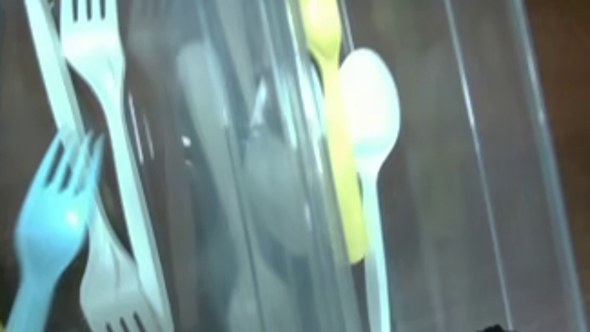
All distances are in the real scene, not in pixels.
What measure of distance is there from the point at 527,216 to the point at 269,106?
0.228 metres

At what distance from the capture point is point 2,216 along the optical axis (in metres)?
0.218

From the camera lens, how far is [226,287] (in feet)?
0.907

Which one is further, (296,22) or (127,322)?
(296,22)

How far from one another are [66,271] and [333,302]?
14.3cm

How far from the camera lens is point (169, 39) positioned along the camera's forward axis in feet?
0.881

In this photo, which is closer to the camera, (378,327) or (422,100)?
(378,327)

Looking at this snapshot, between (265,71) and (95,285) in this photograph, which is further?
(265,71)

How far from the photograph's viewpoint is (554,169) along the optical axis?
1.500 ft

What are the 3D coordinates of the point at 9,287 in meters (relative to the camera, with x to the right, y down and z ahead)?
(-0.110, 0.047, 0.218)

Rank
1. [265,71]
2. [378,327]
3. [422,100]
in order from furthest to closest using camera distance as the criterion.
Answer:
[422,100] → [378,327] → [265,71]

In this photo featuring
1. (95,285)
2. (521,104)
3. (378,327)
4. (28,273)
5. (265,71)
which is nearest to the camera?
(28,273)

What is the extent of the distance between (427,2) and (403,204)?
0.438ft

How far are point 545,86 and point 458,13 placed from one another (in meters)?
0.104

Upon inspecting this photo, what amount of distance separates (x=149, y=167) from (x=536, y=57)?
12.87 inches

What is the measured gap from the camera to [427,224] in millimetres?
367

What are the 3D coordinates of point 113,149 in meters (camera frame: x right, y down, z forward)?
(-0.079, -0.007, 0.248)

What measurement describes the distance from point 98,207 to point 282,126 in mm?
102

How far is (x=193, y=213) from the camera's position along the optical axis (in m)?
0.270

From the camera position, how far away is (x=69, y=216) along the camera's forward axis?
0.758ft

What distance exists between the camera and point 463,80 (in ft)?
1.323

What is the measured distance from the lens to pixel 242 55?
0.290 m

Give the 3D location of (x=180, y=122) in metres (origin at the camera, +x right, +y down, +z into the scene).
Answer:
(-0.054, -0.020, 0.270)
